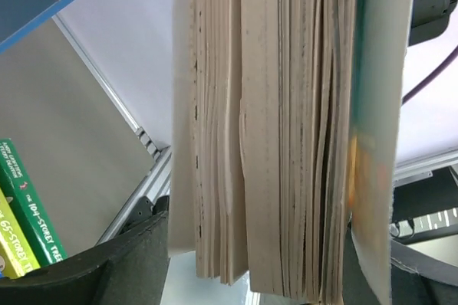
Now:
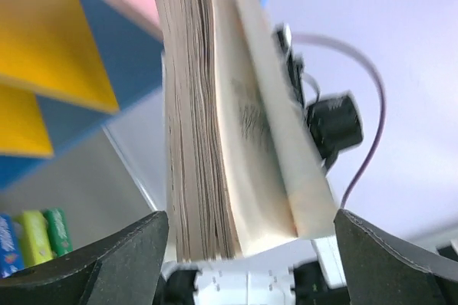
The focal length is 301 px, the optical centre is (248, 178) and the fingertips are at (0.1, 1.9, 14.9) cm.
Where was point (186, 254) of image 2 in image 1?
[222, 273]
